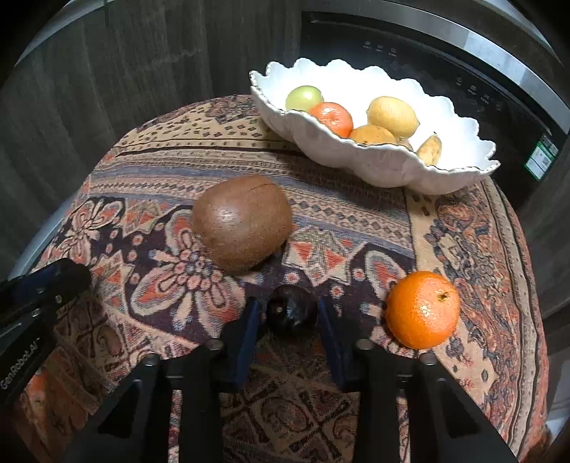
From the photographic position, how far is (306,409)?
0.309 ft

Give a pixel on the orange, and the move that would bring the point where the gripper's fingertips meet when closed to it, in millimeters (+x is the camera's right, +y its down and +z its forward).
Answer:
[422, 310], offset (68, -3, -35)

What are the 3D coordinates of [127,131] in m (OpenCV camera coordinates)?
(-0.294, -0.208, 0.283)

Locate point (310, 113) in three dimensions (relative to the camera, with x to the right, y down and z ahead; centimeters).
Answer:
(2.2, -12.7, 18.5)

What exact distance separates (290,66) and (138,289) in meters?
0.58

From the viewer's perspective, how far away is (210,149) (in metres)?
0.21

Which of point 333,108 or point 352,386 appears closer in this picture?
point 352,386

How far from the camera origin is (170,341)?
0.364 feet

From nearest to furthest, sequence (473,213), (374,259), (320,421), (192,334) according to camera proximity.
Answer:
(320,421) < (192,334) < (374,259) < (473,213)

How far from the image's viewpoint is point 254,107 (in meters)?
0.27

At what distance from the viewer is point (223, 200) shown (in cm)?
11.2

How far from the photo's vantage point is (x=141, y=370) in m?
0.06

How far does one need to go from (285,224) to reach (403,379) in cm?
9.8

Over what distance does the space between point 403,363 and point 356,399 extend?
0.164 ft

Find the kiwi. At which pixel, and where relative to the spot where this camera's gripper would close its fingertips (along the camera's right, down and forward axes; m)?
(242,223), offset (-0.024, -0.048, -0.018)

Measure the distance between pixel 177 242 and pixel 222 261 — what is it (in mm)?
58

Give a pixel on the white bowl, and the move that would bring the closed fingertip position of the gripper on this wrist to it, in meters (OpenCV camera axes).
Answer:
(356,157), offset (0.044, -0.094, 0.002)

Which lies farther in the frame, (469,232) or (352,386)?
(469,232)

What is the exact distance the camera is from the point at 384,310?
0.415 ft

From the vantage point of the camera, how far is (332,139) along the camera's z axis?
126 mm
